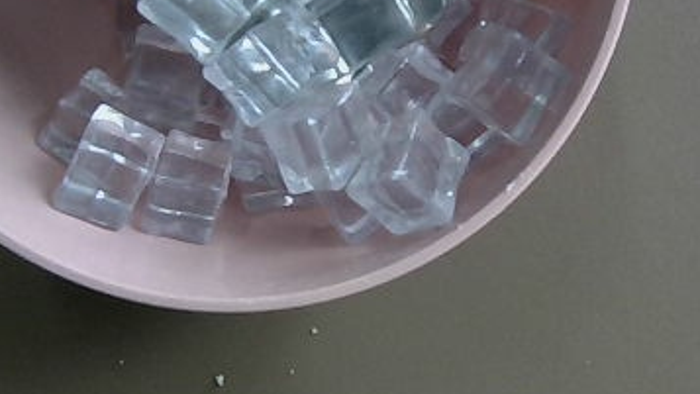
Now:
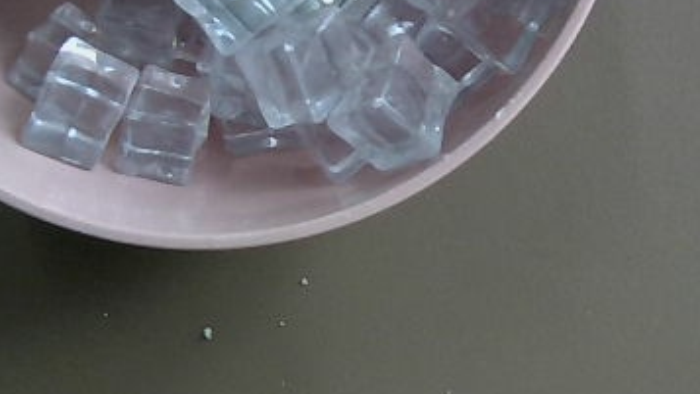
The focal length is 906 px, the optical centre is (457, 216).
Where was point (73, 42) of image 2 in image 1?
[103, 109]
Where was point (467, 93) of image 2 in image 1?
[476, 159]
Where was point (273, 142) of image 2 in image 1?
[289, 200]
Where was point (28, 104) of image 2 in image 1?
[59, 168]
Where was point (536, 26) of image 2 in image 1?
[543, 100]
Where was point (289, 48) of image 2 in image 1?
[312, 121]
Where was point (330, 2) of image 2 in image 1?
[347, 74]
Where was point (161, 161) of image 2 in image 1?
[184, 221]
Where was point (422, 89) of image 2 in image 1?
[435, 158]
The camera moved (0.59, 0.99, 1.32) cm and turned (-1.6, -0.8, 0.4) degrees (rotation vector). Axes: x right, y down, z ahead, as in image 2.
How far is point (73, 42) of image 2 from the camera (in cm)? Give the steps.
In image 1: (103, 109)
Lens distortion: small
Corrected for the turn = (103, 109) rotated by (1.6, 0.8, -0.4) degrees = (115, 86)
Shift in y = 86 - 42 = 44 px
Pixels from centre = 86 - 216 = -130 px
Depth = (focal length * move down - pixels from centre * move ahead) / shift = (906 * 0.99 - (-130) * 1.32) / 44 = (896.94 - (-171.6)) / 44 = 1068.54 / 44 = 24.3 cm
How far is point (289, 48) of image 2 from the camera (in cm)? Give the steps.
In image 1: (312, 121)
Lens distortion: small
Corrected for the turn = (312, 121) rotated by (1.6, 0.8, -0.4) degrees = (324, 97)
Shift in y = 97 - 48 = 49 px
Pixels from centre = 97 - 216 = -119 px
Depth = (focal length * move down - pixels from centre * move ahead) / shift = (906 * 0.99 - (-119) * 1.32) / 49 = (896.94 - (-157.08)) / 49 = 1054.02 / 49 = 21.5 cm
